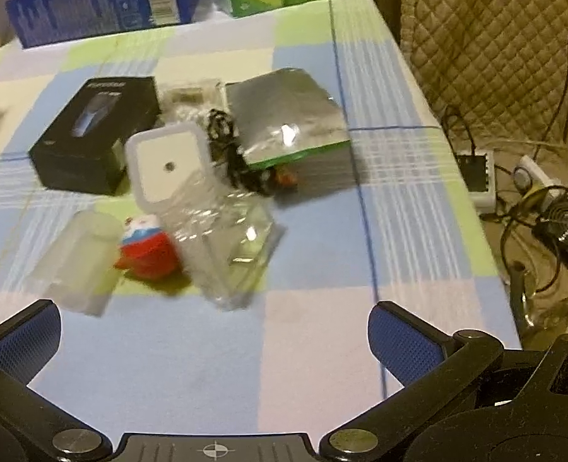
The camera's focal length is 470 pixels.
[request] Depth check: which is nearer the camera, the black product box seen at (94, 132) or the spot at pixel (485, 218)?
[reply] the black product box seen at (94, 132)
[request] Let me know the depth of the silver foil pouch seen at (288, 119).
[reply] 35.6 cm
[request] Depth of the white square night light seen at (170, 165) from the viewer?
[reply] 35.8 cm
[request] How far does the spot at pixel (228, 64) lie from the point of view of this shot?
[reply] 53.1 cm
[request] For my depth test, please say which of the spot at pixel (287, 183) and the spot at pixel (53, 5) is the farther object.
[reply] the spot at pixel (53, 5)
